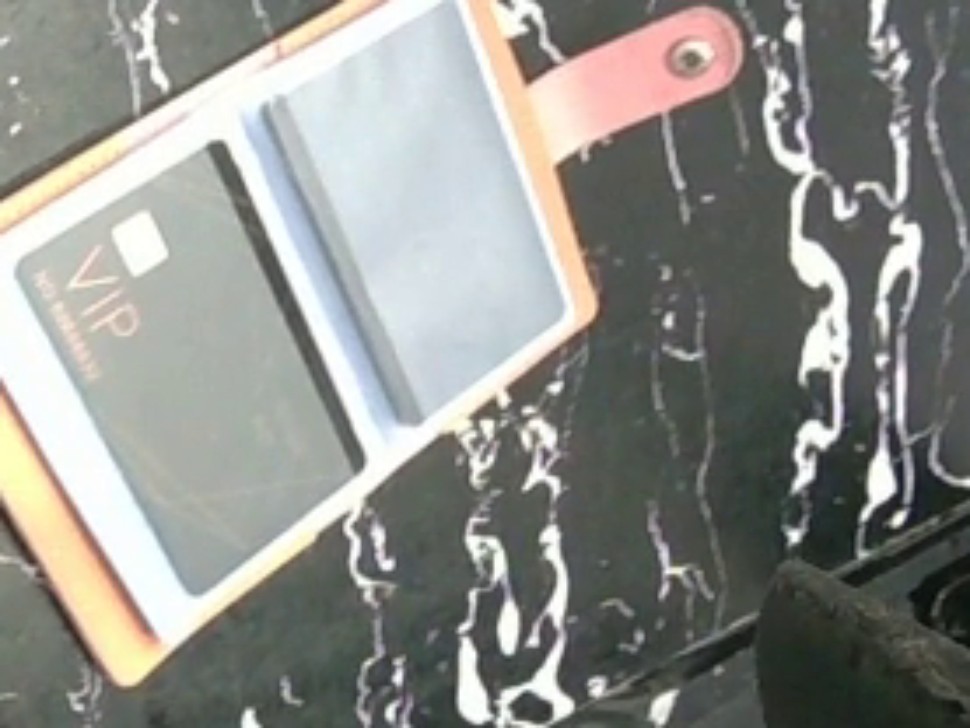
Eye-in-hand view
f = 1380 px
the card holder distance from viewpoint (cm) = 31.6
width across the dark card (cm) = 5.1
